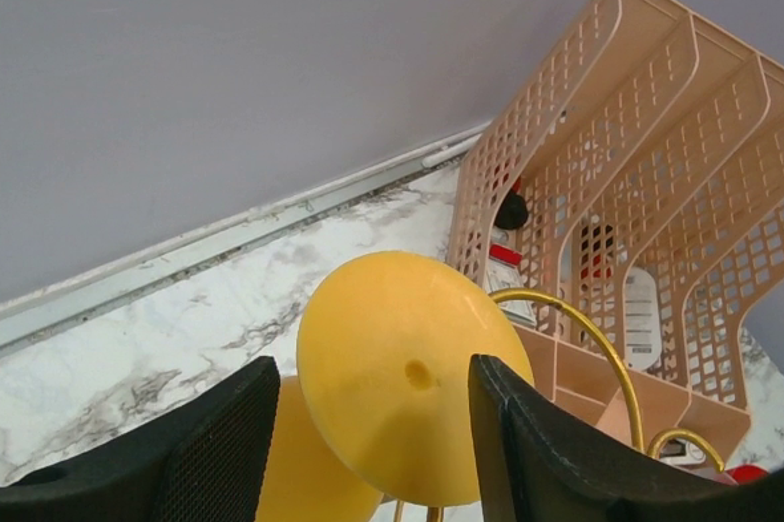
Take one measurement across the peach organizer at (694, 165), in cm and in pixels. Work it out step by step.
Real span ~ 35.2 cm
Edges: (498, 118), (772, 287)
Span in pixels = sqrt((772 - 498)**2 + (287 - 118)**2) = 322 px
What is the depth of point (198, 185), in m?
0.468
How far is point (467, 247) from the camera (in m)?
0.594
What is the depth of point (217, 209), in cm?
52.5
